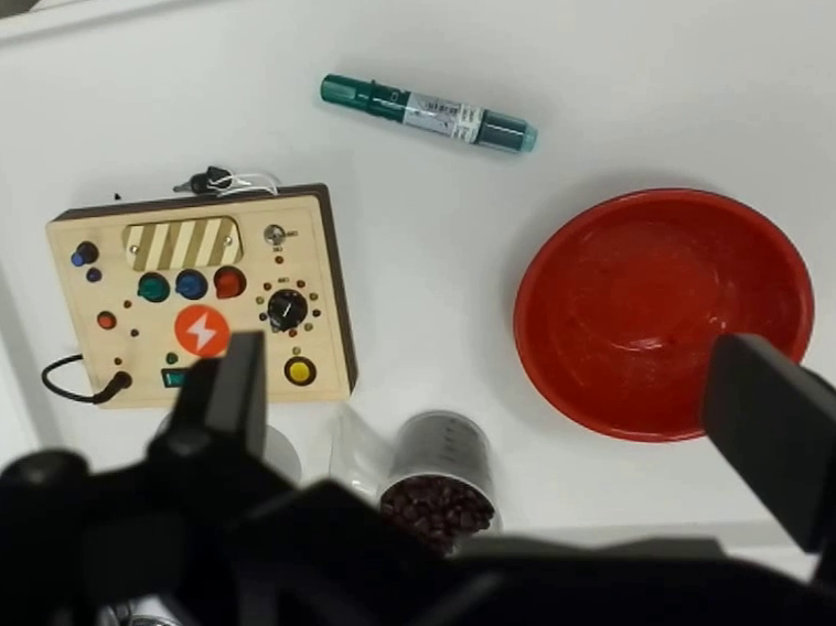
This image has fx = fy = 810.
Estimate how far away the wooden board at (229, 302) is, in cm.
59.0
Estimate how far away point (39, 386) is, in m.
0.64
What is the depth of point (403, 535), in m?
0.09
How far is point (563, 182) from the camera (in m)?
0.50
